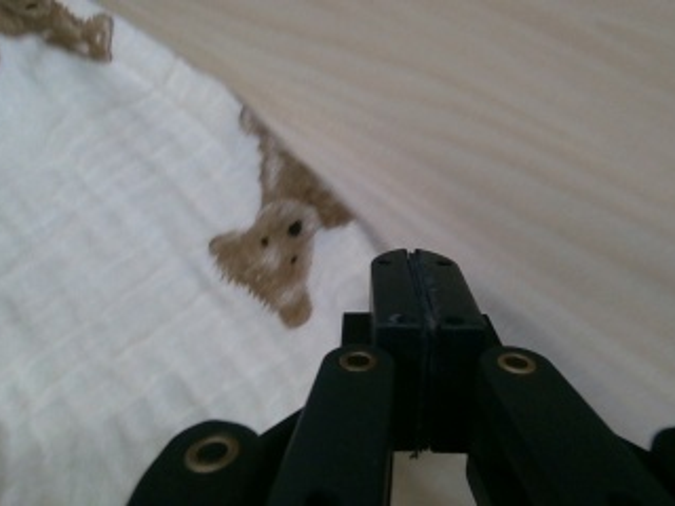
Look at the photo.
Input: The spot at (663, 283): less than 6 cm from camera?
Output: No.
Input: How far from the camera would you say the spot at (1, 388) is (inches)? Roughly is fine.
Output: The camera is 5 in from the spot at (1, 388).
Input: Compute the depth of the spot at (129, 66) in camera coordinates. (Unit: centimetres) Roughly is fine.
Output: Around 19 cm.
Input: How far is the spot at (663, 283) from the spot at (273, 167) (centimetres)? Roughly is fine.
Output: They're about 12 cm apart.
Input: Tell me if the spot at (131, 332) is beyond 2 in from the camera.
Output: Yes.
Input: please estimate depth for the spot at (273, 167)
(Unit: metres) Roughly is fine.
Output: It's about 0.15 m away.
